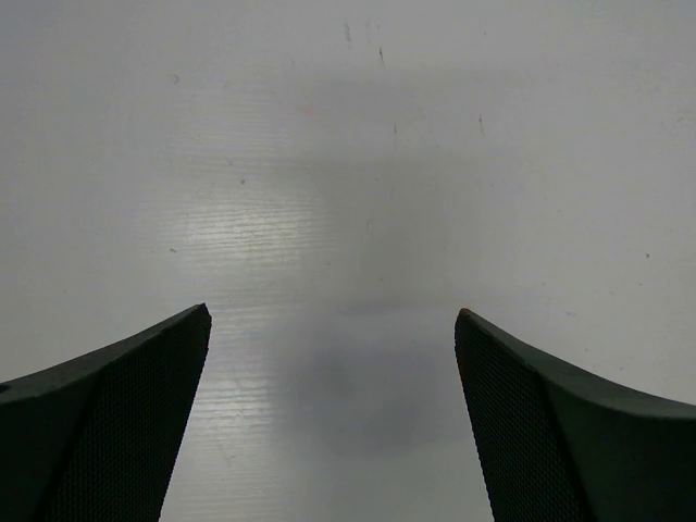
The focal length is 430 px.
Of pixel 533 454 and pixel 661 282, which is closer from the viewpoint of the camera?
pixel 533 454

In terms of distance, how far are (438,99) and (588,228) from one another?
14.7 centimetres

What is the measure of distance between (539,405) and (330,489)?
0.24m

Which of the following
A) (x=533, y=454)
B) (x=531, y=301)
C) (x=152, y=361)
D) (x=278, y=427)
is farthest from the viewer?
(x=531, y=301)

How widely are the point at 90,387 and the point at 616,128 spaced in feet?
1.22

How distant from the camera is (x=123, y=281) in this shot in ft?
0.91

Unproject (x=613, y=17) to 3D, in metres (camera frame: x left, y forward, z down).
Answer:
(-0.204, 0.322, -0.188)

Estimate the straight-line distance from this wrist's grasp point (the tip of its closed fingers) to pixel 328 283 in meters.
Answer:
0.14

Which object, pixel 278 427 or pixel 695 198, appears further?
pixel 695 198

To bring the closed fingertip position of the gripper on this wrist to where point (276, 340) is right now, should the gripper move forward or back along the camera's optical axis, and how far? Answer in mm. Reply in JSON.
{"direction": "forward", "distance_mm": 137}

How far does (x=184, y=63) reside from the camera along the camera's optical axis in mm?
285

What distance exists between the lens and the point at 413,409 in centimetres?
29.5

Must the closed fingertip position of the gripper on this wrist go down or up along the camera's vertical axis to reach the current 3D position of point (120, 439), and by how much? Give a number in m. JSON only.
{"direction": "down", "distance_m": 0.021}

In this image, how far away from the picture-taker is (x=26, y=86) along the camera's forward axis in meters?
0.27

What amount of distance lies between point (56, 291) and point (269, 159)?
162 mm

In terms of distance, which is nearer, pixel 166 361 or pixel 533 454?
pixel 533 454

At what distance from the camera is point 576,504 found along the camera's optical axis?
2.82 inches

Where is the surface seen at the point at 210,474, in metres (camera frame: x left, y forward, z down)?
(0.090, 0.278, 0.139)

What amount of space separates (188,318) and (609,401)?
112mm

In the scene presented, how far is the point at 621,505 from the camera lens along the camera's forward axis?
6.2 centimetres

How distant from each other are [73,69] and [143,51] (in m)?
0.05

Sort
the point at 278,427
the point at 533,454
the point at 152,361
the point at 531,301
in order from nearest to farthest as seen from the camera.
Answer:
the point at 533,454 → the point at 152,361 → the point at 278,427 → the point at 531,301

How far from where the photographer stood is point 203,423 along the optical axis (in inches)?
10.98

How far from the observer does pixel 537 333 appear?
0.31m

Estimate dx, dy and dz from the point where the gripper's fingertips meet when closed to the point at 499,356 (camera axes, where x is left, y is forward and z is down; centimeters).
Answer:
(-4.4, -4.5, 0.5)

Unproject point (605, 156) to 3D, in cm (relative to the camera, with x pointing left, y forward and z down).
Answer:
(-19.5, 31.8, -8.1)

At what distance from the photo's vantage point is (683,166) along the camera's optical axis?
0.33 m
